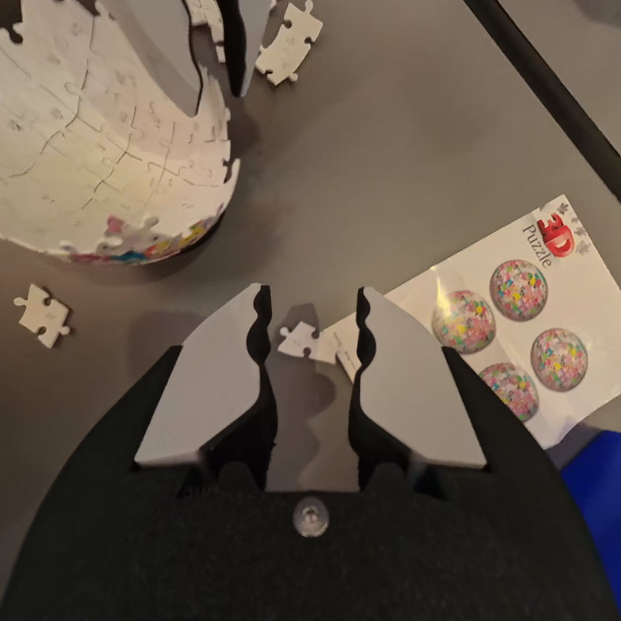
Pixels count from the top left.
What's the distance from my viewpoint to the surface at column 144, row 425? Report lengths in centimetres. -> Looks like 6.8 cm.
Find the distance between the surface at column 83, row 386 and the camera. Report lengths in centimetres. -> 19.6 cm from the camera.
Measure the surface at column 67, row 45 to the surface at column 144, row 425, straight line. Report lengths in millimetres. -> Close to 210 mm.
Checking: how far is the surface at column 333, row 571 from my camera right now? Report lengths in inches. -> The surface at column 333, row 571 sits about 1.7 in away.
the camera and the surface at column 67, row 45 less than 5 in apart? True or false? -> false
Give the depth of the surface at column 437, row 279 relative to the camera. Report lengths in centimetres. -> Approximately 21.2 cm.
